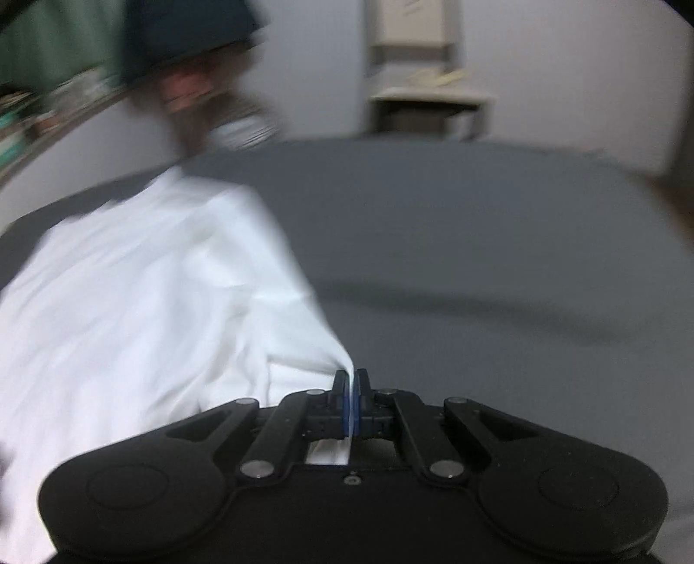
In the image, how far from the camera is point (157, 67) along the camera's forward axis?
0.795m

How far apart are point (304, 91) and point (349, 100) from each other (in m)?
0.226

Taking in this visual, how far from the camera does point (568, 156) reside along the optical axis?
1.510 feet

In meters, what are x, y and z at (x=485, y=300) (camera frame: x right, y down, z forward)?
(0.110, -0.001, 0.256)

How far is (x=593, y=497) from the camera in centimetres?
4.0

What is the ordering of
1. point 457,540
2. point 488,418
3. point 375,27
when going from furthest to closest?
point 375,27
point 488,418
point 457,540

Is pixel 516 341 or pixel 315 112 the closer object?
pixel 516 341

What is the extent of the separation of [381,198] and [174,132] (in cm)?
148.9

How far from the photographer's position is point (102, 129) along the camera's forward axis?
757 millimetres

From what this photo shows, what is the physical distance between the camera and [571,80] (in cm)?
118.5

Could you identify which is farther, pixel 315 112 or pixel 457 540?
pixel 315 112

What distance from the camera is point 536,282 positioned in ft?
0.873

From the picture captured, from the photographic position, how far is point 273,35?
108.0 cm

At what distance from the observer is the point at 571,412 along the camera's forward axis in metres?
0.186

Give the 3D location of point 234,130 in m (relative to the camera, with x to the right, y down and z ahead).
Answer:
(-0.535, -0.762, 1.232)

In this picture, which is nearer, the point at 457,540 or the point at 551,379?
the point at 457,540

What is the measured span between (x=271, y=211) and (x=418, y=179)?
0.616 feet

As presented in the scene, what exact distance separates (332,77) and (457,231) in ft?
4.576

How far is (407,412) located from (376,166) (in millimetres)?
393

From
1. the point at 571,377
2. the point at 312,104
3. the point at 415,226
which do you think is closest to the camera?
the point at 571,377

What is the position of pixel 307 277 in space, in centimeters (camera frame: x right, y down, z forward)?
(-4.1, -2.2, 28.4)

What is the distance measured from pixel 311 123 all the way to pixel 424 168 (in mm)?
1304

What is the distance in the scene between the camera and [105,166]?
815 mm
